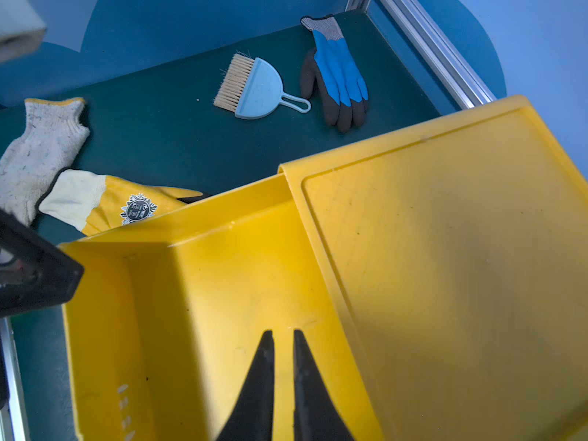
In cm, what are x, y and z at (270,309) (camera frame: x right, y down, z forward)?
(-1.7, 5.7, 17.2)

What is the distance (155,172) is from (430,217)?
1.194ft

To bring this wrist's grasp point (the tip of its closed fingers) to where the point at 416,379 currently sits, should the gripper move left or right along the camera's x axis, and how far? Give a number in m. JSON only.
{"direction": "right", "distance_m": 0.070}

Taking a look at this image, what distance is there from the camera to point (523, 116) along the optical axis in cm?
19.7

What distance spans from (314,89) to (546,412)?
457mm

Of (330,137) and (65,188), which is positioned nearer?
(65,188)

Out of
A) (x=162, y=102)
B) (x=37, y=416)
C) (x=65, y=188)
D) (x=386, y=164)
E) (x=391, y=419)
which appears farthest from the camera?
(x=162, y=102)

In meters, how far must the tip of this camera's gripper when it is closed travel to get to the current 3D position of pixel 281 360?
0.068

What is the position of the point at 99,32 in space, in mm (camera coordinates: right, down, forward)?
(-317, -284, 369)

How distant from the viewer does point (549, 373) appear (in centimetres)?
14.8

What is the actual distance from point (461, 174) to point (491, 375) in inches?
4.34

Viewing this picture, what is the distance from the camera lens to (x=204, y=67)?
0.437m

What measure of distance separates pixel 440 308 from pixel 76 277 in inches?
7.04

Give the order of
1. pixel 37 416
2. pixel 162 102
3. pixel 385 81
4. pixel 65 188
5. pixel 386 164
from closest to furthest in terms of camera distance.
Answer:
pixel 386 164, pixel 37 416, pixel 65 188, pixel 162 102, pixel 385 81

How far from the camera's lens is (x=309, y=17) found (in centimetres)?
50.3

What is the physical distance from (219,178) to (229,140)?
67mm

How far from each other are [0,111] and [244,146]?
394mm

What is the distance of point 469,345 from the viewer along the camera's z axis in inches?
5.71

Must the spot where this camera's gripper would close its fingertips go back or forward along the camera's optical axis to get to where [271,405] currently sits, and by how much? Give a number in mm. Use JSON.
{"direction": "back", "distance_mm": 23}

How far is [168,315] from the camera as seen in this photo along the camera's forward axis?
0.587 feet

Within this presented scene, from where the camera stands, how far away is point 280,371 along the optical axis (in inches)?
6.11

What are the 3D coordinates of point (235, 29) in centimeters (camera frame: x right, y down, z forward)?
(-11.4, -34.3, 45.8)

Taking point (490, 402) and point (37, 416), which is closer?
point (490, 402)

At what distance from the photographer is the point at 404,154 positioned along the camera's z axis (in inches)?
6.55

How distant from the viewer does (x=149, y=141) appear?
1.225ft

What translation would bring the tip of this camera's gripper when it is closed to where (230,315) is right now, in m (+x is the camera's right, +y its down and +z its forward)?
(-0.038, 0.012, 0.071)

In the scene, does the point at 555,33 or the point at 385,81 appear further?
the point at 385,81
